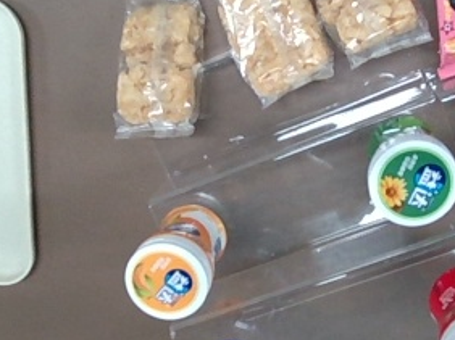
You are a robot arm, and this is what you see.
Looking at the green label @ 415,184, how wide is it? 4.3 cm
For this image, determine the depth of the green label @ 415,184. 37.4 cm
